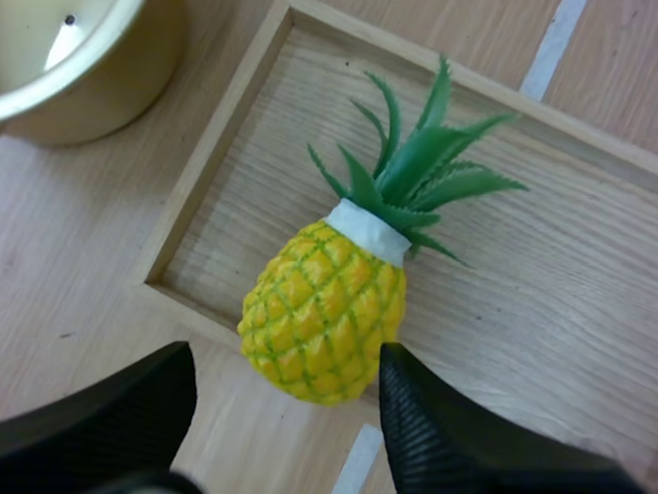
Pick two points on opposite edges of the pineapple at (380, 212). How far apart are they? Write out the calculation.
Real size ≈ 11.1 cm
Opposite edges: (256, 369), (449, 126)
Apparent size = √((449 − 256)² + (369 − 126)²) = 310 px
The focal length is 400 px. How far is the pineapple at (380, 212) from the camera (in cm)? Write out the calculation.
Distance = focal length × real size ÷ apparent size = 400 × 11.1 ÷ 310 = 14.3 cm
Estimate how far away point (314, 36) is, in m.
0.197
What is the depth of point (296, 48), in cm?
19.9
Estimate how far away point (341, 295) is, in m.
0.133
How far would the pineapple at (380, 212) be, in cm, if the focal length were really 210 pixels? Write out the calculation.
Distance = focal length × real size ÷ apparent size = 210 × 11.1 ÷ 310 = 7.5 cm
